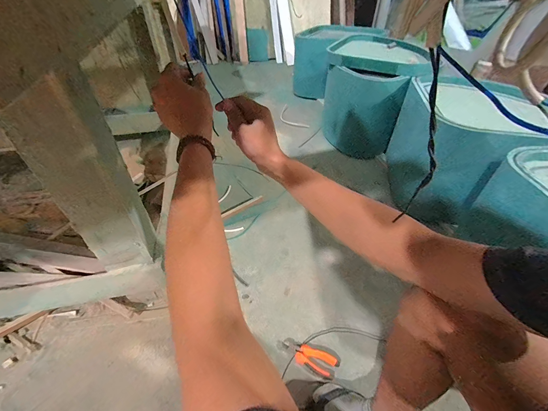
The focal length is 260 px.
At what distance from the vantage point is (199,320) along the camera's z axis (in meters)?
0.201

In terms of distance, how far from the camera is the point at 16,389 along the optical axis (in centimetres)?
67.7

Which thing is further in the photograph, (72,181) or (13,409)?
(13,409)

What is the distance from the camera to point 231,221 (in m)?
1.129

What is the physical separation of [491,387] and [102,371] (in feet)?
2.821

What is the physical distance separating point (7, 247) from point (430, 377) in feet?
4.041

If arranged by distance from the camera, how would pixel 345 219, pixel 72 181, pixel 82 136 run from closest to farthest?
pixel 345 219 → pixel 82 136 → pixel 72 181

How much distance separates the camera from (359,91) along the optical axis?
50.77 inches

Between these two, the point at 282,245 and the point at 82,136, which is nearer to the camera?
the point at 82,136

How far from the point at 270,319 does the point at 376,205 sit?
61.0cm

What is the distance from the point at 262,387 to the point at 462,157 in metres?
1.026

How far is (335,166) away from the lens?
5.498ft

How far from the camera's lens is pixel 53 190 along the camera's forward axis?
0.504 meters

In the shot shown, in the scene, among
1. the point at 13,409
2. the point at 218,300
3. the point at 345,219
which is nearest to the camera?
the point at 218,300

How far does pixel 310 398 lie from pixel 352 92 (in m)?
1.307

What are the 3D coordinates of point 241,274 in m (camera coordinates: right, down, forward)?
(-0.116, 0.249, 0.936)

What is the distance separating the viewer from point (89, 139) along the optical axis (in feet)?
1.510

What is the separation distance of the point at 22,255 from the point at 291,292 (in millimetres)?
919

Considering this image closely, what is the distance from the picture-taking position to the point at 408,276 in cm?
34.5

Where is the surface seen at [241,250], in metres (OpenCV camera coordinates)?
(-0.124, 0.173, 1.006)

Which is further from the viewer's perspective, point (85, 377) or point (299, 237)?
point (299, 237)

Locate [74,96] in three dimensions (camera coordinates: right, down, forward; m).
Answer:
(-0.329, -0.180, 0.430)

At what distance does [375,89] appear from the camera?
1242mm
